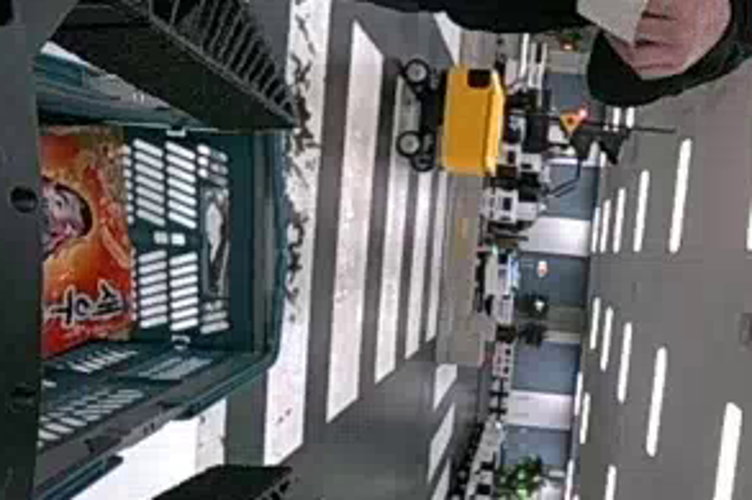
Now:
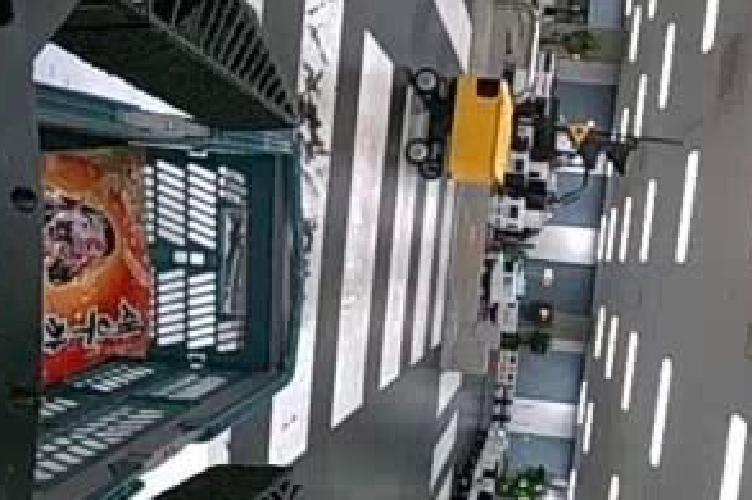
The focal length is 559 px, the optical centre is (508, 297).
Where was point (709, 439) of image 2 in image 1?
[705, 428]
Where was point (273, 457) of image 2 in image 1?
[268, 451]
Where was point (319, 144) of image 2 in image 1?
[309, 137]
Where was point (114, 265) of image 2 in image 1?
[91, 244]
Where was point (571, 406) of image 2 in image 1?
[567, 398]
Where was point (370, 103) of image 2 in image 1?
[360, 95]
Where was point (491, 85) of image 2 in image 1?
[482, 75]
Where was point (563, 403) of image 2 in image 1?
[559, 395]
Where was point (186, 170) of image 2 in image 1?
[164, 149]
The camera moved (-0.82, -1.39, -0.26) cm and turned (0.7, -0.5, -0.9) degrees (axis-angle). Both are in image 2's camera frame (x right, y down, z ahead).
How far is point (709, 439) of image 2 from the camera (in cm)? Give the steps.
In image 1: (705, 428)
Lens distortion: small
With the camera's turn undone = (705, 428) rotated by (-0.7, 0.5, 0.9) degrees = (709, 439)
Shift in x = 709 - 709 = 0 px, too small to triangulate
Estimated depth ≈ 470.3 cm
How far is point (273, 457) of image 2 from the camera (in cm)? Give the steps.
In image 1: (268, 451)
Lens distortion: small
With the camera's turn undone = (268, 451) rotated by (-0.7, 0.5, 0.9) degrees = (271, 454)
Shift in y = 454 - 457 = -3 px, too small to triangulate
Estimated depth ≈ 249.9 cm
